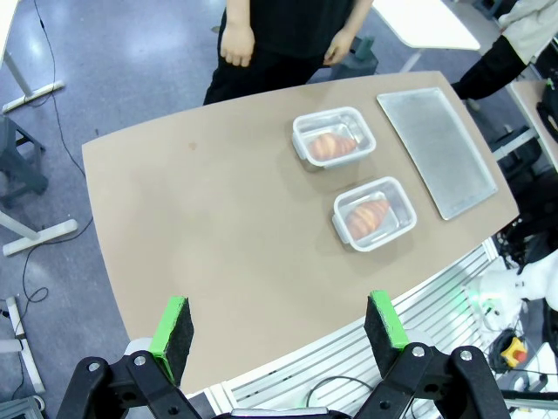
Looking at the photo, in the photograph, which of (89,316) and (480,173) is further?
(89,316)

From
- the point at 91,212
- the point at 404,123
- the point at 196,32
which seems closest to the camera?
the point at 404,123

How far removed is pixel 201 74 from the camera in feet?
5.941

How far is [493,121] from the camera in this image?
2.372 m

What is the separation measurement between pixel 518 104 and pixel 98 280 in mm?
2427

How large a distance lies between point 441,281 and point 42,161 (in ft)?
6.507

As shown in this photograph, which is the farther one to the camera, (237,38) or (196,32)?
(196,32)

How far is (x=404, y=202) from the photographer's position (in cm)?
70.5

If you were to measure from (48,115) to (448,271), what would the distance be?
2184mm

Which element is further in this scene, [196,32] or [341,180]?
[196,32]

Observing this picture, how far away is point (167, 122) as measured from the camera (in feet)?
2.291

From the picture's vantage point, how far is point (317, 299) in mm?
644

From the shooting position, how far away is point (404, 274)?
70.6 centimetres

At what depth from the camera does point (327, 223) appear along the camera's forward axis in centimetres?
70.4

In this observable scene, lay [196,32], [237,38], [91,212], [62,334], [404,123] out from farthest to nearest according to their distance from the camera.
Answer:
[196,32] > [91,212] > [62,334] > [404,123] > [237,38]

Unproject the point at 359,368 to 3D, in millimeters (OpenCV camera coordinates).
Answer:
(213, 407, 749)

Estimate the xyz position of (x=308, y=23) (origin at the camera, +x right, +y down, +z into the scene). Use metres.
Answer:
(0.075, -0.489, 0.707)

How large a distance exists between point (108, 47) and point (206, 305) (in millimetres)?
2020

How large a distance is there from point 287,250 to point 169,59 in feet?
5.641

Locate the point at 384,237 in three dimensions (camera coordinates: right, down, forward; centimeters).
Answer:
(23.0, 5.1, 66.0)

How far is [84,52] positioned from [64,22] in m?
0.527

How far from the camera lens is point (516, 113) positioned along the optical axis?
8.417 ft

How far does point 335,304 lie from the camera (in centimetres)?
64.9
